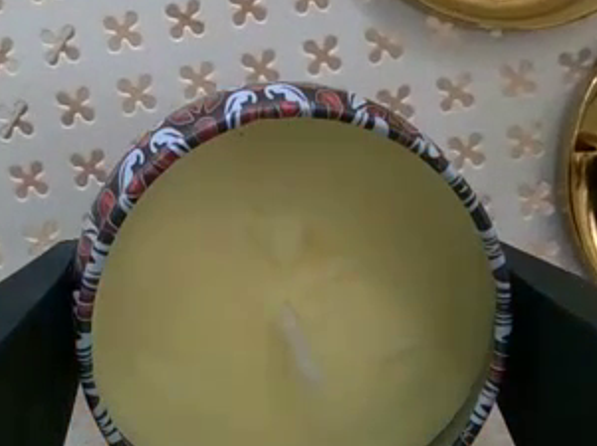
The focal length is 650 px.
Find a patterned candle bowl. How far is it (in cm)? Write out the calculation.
Location: (292, 300)
Edge pixels: (76, 303), (508, 303)
Apparent size = 508 − 76 = 432 px
Real size ≈ 5.8 cm
Depth = focal length × real size ÷ apparent size = 650 × 5.8 ÷ 432 = 8.7 cm
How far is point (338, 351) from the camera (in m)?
0.091
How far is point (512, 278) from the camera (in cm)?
9.3
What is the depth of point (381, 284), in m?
0.090
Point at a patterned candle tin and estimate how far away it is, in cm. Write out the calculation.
Location: (229, 110)
Edge pixels: (76, 304), (508, 304)
Apparent size = 508 − 76 = 432 px
Real size ≈ 5.8 cm
Depth = focal length × real size ÷ apparent size = 650 × 5.8 ÷ 432 = 8.7 cm
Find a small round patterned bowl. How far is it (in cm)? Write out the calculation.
Location: (304, 110)
Edge pixels: (76, 306), (508, 300)
Apparent size = √((508 − 76)² + (306 − 300)²) = 432 px
Real size ≈ 5.8 cm
Depth = focal length × real size ÷ apparent size = 650 × 5.8 ÷ 432 = 8.7 cm
